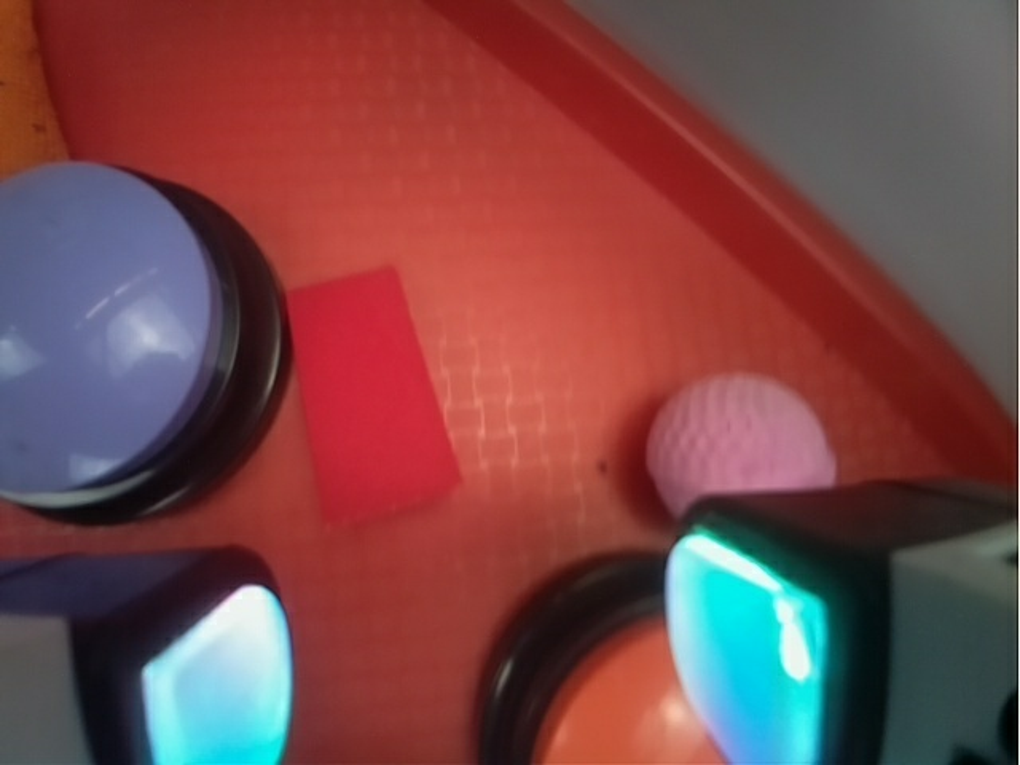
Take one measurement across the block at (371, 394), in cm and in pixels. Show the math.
Physical size ≈ 2.9 cm
Opposite edges: (305, 411), (430, 380)
Size in the image = √((430 - 305)² + (411 - 380)²) = 129 px
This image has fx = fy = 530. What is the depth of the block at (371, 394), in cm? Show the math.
Distance from the camera = focal length · physical size / size in the image = 530 · 2.9 / 129 = 11.9 cm
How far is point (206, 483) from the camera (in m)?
0.121
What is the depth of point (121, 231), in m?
0.099
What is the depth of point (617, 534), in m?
0.140
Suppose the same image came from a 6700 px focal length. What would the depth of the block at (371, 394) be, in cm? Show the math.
Distance from the camera = focal length · physical size / size in the image = 6700 · 2.9 / 129 = 150.6 cm
